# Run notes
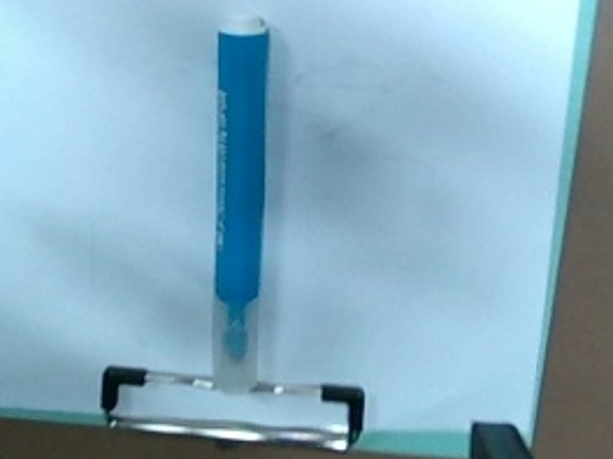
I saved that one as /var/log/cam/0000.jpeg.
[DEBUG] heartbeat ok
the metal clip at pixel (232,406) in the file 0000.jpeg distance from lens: 0.34 m.
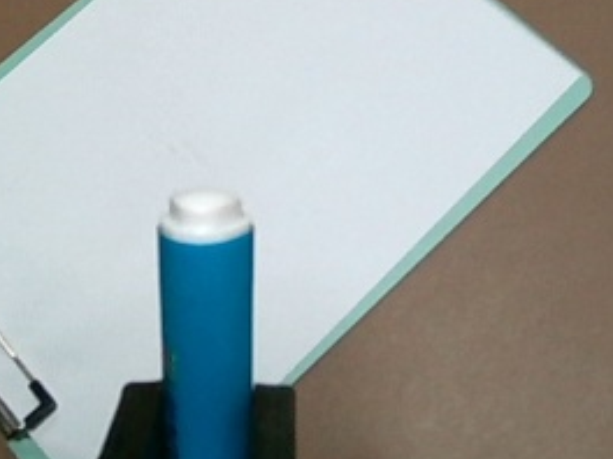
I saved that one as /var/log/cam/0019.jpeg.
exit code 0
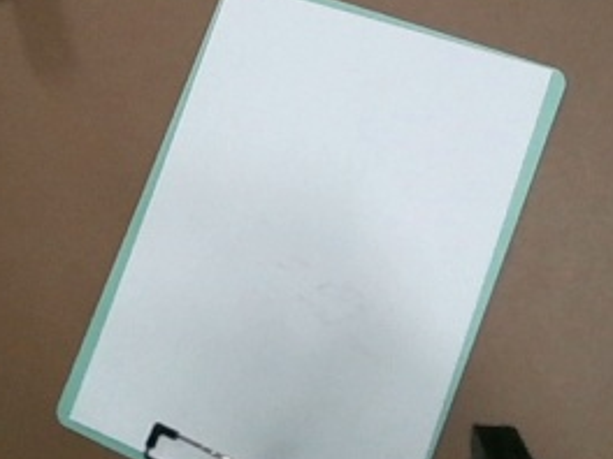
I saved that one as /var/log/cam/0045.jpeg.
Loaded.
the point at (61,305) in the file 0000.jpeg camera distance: 0.33 m.
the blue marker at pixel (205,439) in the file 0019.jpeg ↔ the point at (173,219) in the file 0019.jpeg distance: 0.04 m.
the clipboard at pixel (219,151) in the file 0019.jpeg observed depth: 0.43 m.
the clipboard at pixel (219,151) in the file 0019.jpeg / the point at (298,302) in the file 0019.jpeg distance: 0.08 m.
